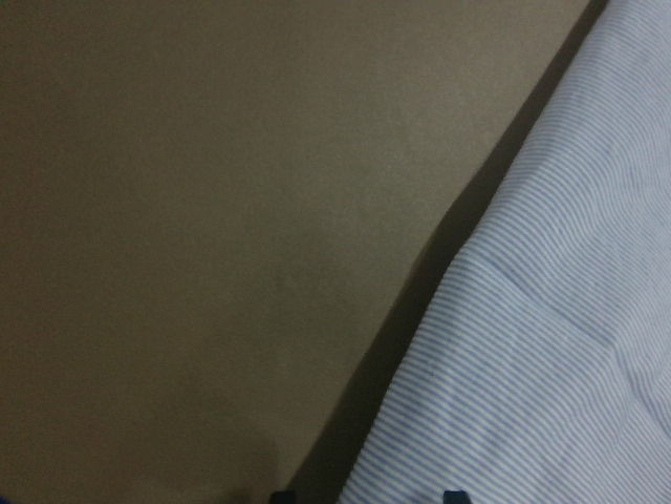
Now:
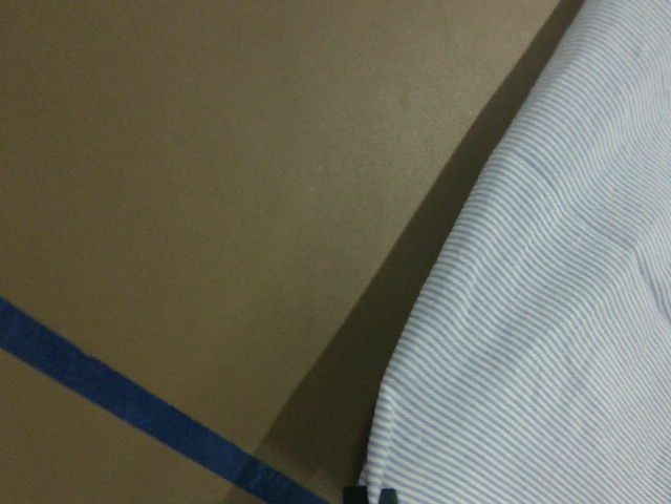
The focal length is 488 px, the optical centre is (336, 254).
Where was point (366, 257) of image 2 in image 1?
[339, 366]
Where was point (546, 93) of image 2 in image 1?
[528, 185]
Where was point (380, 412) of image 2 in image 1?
out of view
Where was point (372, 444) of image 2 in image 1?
out of view
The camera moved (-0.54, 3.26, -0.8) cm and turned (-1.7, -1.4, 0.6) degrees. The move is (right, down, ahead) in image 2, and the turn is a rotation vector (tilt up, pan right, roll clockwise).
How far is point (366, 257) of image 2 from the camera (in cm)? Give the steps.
Match in image 1: (339, 366)
Lens distortion: small
Without the rotation = (339, 366) rotated by (1.7, 1.4, -0.6) degrees = (352, 351)
Shift in y = 351 - 257 = 94 px
Pixels from centre = 351 - 254 = 97 px
Depth = (focal length · move down - pixels from centre · move ahead) / shift = (488 · 3.26 - 97 · (-0.8)) / 94 = (1590.88 - (-77.6)) / 94 = 1668.48 / 94 = 17.7 cm
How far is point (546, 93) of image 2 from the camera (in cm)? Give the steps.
Match in image 1: (528, 185)
Lens distortion: small
Without the rotation = (528, 185) rotated by (1.7, 1.4, -0.6) degrees = (542, 167)
Shift in y = 167 - 93 = 74 px
Pixels from centre = 167 - 254 = -87 px
Depth = (focal length · move down - pixels from centre · move ahead) / shift = (488 · 3.26 - (-87) · (-0.8)) / 74 = (1590.88 - 69.6) / 74 = 1521.28 / 74 = 20.6 cm
